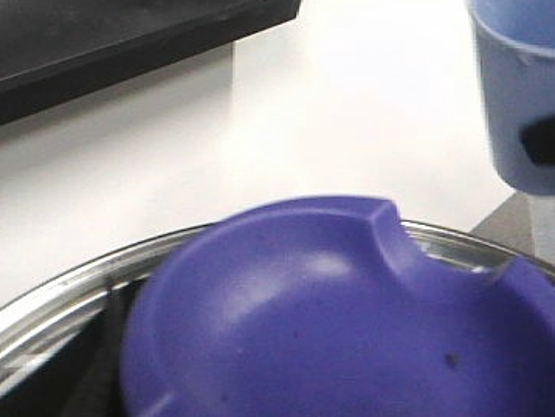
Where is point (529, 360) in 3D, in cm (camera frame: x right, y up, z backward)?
(3.0, -1.8, -9.1)

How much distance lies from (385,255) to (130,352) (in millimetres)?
35

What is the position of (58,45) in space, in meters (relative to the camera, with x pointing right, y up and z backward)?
(-0.112, 0.084, -0.399)

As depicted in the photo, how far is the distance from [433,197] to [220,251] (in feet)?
2.198

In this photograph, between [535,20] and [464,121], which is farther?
[464,121]

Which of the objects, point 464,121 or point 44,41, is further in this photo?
point 464,121

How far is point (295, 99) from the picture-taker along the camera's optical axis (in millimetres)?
598

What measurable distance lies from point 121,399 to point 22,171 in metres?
0.389

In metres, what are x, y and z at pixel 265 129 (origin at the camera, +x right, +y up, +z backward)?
(-0.009, 0.060, -0.582)

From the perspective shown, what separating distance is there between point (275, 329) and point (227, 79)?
18.14 inches

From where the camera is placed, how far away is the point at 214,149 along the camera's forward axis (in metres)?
0.551

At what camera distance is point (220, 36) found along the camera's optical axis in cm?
46.0

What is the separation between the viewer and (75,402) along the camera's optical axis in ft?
0.274

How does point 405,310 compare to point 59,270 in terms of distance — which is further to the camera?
point 59,270

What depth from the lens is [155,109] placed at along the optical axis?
0.511 meters

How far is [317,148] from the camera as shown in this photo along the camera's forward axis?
0.625 m

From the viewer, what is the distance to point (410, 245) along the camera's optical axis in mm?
106

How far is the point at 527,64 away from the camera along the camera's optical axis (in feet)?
1.082

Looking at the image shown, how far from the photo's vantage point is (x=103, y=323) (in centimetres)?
9.9

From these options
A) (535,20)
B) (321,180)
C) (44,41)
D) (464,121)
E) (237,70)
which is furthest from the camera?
(464,121)

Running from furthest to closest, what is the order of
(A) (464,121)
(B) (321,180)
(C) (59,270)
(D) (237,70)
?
1. (A) (464,121)
2. (B) (321,180)
3. (D) (237,70)
4. (C) (59,270)

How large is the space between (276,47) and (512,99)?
0.256 m

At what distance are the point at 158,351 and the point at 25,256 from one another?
15.68 inches
